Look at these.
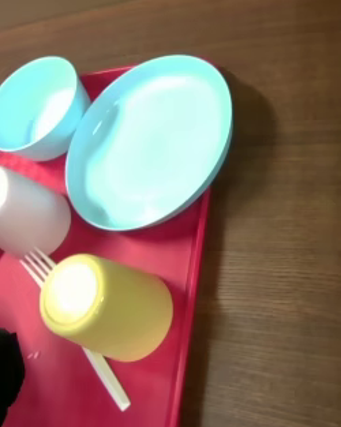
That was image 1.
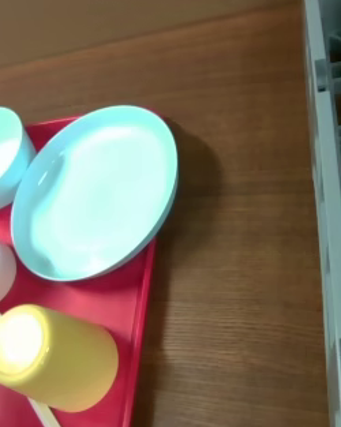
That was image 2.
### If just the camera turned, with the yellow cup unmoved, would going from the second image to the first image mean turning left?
yes

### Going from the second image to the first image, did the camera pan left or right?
left

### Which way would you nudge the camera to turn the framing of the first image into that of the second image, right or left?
right

